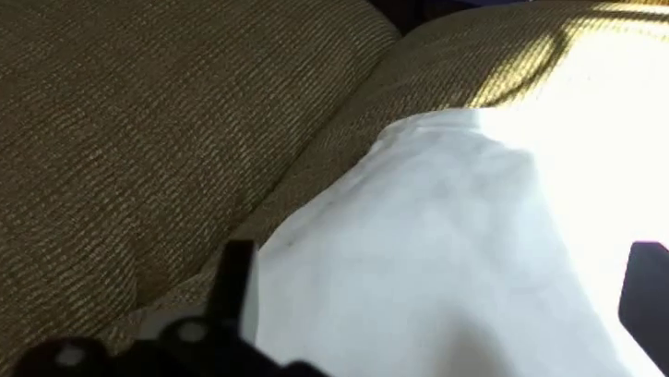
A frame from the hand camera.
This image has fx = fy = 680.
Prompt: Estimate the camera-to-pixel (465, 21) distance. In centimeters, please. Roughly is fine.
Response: ~45 cm

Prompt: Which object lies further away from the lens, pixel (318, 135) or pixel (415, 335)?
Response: pixel (318, 135)

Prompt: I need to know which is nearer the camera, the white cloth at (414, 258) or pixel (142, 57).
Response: the white cloth at (414, 258)

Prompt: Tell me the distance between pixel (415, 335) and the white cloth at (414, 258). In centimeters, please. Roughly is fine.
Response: ~3 cm

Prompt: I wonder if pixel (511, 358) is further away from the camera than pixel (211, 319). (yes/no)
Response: yes

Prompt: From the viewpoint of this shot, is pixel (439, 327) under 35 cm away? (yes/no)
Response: yes

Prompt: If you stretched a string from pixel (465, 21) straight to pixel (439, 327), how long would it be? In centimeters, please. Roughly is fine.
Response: ~29 cm

